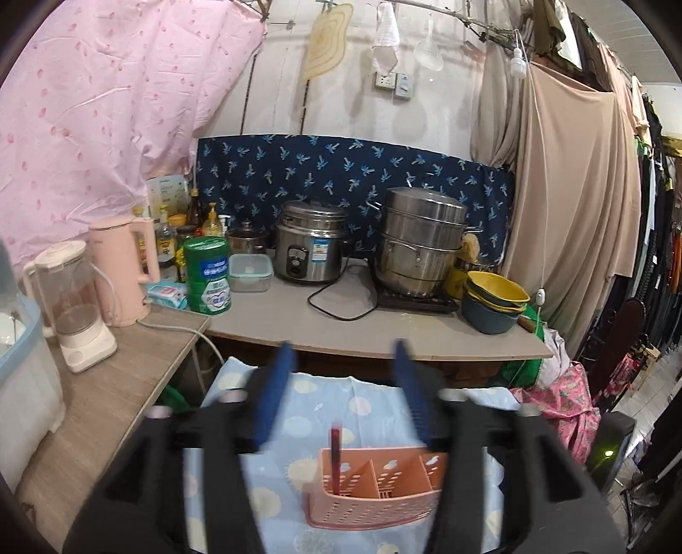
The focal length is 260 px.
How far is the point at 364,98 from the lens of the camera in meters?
0.978

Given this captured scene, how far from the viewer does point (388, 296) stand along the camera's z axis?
80.6 cm

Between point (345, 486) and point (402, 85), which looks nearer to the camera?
point (345, 486)

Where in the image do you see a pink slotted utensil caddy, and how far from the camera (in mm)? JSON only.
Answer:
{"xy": [375, 490], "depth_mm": 216}

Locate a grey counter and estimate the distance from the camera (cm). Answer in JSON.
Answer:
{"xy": [384, 337], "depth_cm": 67.0}

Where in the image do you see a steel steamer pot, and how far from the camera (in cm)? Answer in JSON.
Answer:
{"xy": [422, 239], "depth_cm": 72.7}

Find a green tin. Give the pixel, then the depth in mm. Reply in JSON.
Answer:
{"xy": [208, 275], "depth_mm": 585}

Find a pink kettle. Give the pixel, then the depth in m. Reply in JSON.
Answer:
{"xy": [124, 269], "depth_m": 0.432}

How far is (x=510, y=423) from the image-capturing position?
0.063 metres

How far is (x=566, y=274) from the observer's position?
0.944 meters

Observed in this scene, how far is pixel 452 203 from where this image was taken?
2.322 feet

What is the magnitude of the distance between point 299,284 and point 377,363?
0.381 m

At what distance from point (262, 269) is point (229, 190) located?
503 mm

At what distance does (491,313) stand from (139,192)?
1254 mm

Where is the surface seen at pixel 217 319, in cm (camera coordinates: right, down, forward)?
(-32.5, 11.2, 62.5)

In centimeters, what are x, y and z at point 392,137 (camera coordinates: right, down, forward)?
(22.8, -62.9, 104.8)

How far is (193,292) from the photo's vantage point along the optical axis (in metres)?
0.595

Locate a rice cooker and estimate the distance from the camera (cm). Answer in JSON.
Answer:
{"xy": [309, 247], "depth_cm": 82.0}

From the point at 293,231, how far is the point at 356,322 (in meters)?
0.343

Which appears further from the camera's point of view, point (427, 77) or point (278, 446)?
point (427, 77)

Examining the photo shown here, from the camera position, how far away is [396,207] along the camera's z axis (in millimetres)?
751

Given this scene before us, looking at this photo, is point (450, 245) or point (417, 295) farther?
point (417, 295)

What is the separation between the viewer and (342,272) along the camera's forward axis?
104.2 cm
